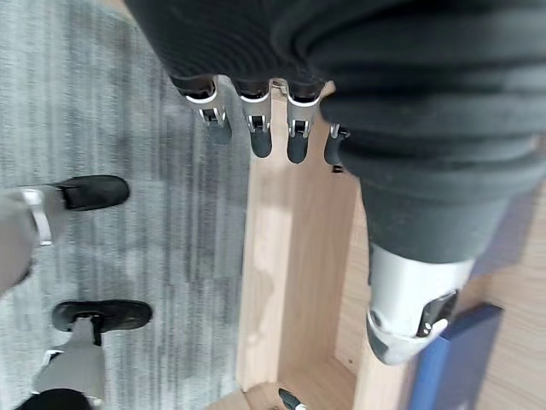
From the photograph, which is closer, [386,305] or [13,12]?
[386,305]

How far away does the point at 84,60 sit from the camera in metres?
0.49

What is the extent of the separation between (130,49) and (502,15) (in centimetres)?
65.4

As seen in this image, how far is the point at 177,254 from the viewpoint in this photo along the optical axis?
2.117 ft

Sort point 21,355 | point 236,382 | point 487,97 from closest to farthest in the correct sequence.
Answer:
point 487,97, point 21,355, point 236,382

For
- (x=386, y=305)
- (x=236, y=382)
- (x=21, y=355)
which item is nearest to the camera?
(x=386, y=305)

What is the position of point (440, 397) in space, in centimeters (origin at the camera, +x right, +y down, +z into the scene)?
(26.6, 29.2, 43.8)

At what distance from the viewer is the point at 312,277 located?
77.0cm

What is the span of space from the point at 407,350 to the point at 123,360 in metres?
0.74

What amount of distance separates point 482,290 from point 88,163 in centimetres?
79.4

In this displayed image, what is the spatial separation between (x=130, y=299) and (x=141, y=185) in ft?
0.86

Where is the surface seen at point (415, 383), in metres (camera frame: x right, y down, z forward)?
(0.223, 0.268, 0.437)

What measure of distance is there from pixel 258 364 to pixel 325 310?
0.25 m

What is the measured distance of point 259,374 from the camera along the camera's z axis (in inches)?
29.48

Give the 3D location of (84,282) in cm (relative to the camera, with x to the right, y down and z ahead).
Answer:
(-41.0, 13.2, 56.4)

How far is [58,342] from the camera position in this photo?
22.12 inches

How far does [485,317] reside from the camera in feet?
1.58

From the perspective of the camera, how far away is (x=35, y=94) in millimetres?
468

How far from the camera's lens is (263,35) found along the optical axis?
0.06m

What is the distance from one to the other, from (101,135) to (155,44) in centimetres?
56.4

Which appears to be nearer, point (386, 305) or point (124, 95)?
point (386, 305)

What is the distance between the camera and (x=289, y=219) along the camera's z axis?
2.294 ft

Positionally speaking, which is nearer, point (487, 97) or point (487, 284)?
point (487, 97)
